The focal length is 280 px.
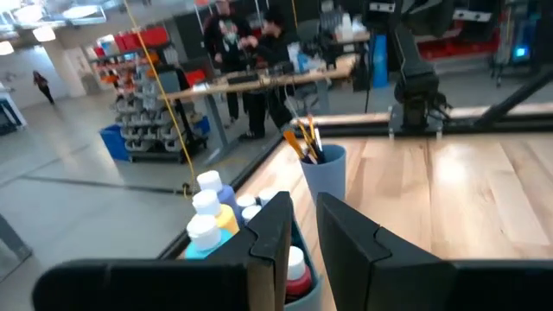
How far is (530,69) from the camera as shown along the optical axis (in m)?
3.297

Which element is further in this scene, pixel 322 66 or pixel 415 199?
pixel 322 66

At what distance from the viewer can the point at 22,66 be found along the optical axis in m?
4.919

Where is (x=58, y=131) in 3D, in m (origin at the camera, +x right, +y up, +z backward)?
(-4.155, 0.493, -5.214)

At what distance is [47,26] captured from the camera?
4778mm

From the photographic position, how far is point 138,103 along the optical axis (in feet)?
9.993

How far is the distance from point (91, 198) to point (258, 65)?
2178 millimetres

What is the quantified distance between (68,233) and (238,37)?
8.274 ft

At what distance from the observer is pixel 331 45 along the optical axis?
6.913ft

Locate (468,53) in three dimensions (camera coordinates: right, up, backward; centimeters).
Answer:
(265.5, 146.5, -386.7)

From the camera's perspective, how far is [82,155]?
13.660 ft

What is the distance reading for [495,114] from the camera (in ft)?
2.028

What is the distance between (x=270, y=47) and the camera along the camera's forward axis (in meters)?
2.711

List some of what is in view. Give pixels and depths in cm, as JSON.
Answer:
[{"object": "cup", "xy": [326, 168], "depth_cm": 44.8}, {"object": "bottles", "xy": [209, 217], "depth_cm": 28.2}]

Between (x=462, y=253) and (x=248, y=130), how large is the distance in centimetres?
325.0

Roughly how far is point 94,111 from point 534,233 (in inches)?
237.67

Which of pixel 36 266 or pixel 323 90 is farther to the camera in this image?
pixel 323 90
